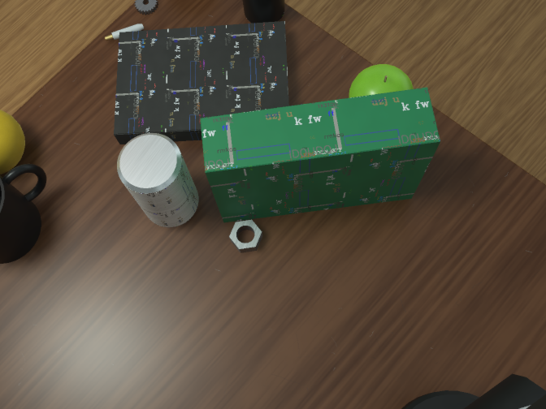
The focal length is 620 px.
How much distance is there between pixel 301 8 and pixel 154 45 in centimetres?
107.7

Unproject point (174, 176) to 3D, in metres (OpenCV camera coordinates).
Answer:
(-0.098, -0.028, 0.610)

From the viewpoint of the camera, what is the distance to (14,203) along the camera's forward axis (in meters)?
0.66

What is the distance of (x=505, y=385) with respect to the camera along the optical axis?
479mm

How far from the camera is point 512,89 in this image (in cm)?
165.0

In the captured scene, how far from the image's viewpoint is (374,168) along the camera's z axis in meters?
0.62

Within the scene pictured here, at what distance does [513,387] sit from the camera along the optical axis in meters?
0.47

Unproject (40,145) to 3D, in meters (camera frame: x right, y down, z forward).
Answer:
(-0.290, -0.073, 0.761)

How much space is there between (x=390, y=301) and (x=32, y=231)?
1.349 feet

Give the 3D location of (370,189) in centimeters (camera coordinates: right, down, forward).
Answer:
(10.4, -1.6, 67.2)

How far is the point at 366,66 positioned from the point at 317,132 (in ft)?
0.77

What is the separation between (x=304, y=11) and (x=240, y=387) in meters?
1.33

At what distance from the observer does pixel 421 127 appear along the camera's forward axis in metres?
0.58

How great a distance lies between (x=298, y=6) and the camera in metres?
1.76

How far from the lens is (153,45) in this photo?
0.77m

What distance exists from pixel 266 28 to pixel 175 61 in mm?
119

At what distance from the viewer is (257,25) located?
77.3cm

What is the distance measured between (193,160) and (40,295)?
23.7 centimetres
